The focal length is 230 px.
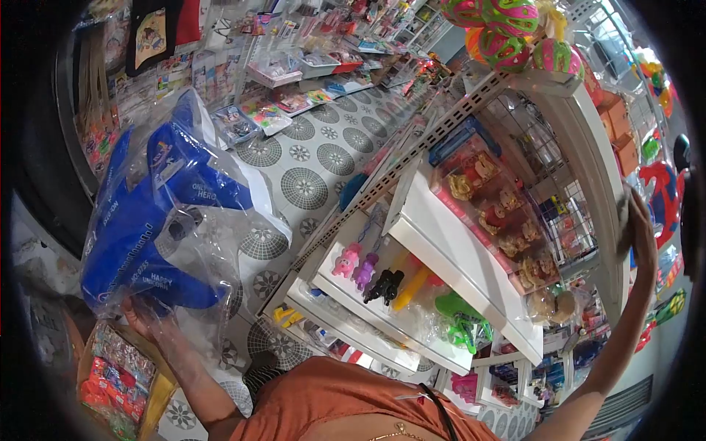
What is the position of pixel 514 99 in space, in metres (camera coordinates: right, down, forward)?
(0.385, -0.305, 0.384)

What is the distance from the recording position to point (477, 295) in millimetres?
345

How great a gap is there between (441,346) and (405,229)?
0.53 meters

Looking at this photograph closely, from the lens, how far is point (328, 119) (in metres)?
2.17

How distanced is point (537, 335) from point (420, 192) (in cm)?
58.0

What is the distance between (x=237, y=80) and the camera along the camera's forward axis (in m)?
1.20

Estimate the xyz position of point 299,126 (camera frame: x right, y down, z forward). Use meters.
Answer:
(-0.525, -0.899, 1.884)

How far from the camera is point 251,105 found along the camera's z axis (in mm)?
1512

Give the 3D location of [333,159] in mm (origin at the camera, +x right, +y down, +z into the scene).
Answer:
(-204, -579, 1950)

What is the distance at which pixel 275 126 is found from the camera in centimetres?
157.7

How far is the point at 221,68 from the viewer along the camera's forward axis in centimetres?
96.4

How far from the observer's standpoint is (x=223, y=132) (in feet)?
4.00

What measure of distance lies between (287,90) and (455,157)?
2022 mm

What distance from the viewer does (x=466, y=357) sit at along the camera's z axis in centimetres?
64.4

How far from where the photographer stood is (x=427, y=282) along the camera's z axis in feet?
2.17

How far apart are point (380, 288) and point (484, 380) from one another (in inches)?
52.45

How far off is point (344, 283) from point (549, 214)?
640 millimetres
